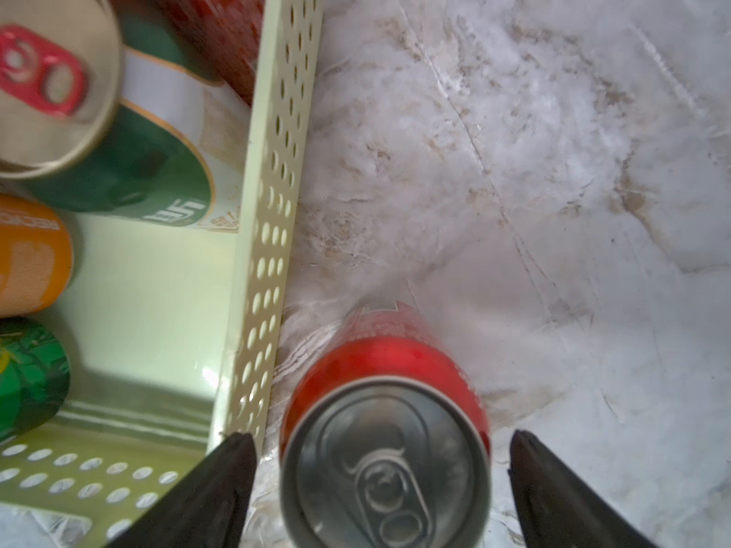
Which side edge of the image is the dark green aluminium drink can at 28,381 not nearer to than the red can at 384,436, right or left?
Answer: Right.
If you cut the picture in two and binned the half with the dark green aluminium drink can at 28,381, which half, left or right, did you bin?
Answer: Left.
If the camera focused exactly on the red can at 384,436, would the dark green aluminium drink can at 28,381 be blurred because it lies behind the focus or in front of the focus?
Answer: Behind the focus.
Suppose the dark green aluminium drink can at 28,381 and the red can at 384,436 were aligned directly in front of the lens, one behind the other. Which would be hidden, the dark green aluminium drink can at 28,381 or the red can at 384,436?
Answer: The dark green aluminium drink can.
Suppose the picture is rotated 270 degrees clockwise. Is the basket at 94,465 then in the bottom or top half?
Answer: Bottom.
